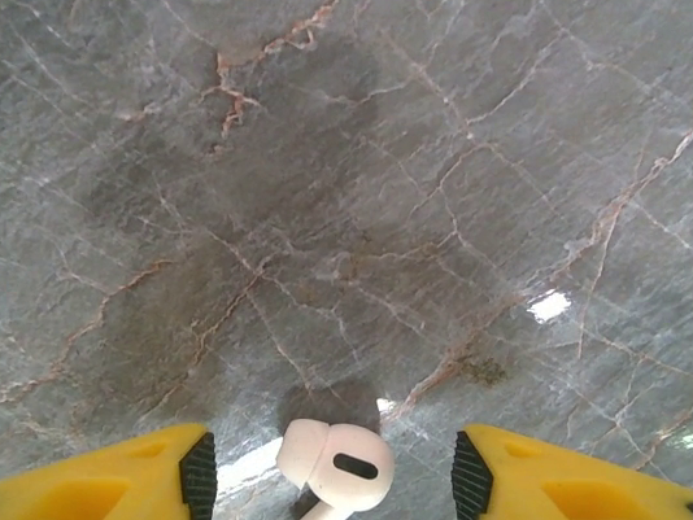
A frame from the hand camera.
What distance separates the grey stone table near (304, 144) from the camera? Round it.

About 9 cm

Which one is closer up, point (392, 423) or point (641, 506)?

Point (641, 506)

Point (506, 141) to the grey stone table near (304, 144), how far? Round it.

About 4 cm

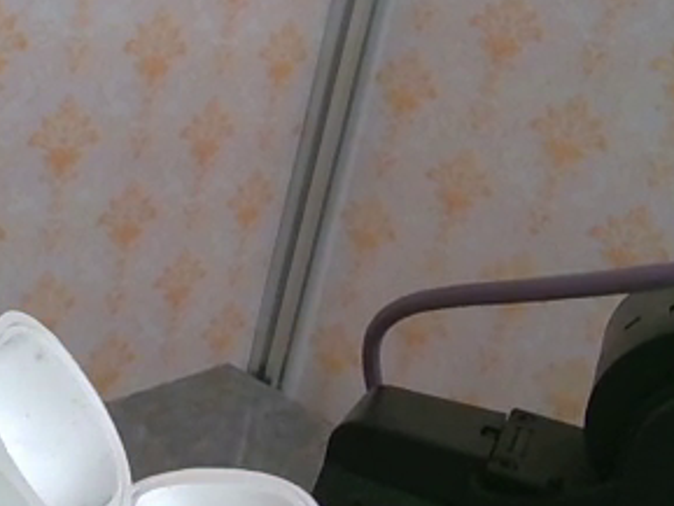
What distance separates point (423, 490) from the camera? Round it.

About 28 cm

Which one is closer up, point (425, 43) or point (633, 439)?

Point (633, 439)

Point (171, 486) to point (633, 439), how far? Round it.

About 18 cm

